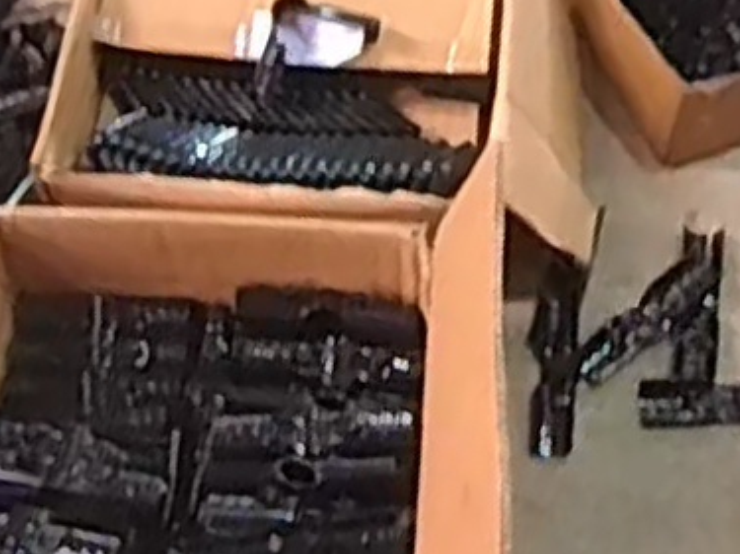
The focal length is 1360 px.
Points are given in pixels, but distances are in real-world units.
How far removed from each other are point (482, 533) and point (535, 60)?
44.1cm

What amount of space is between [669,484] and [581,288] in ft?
0.520

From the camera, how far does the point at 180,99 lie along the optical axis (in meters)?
1.049

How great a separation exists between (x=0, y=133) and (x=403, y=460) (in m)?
0.422

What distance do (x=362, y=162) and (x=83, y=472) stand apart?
1.048 feet

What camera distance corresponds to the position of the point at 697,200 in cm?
108.7

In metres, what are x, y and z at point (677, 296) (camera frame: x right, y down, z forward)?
(0.230, 0.015, 1.038)

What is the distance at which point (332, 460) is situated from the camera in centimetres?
84.8

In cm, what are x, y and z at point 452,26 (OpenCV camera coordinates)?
(6.1, -18.9, 103.9)

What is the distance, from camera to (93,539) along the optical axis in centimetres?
82.0

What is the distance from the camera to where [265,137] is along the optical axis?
103.4cm

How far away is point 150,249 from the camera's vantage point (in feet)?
3.121

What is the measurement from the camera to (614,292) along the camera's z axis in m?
1.033

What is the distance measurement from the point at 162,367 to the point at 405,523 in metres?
0.243

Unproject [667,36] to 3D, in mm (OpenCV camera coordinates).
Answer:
(235, -191, 1101)

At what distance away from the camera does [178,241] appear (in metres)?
0.951

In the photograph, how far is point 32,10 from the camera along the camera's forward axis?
116.7cm

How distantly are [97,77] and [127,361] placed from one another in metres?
0.229
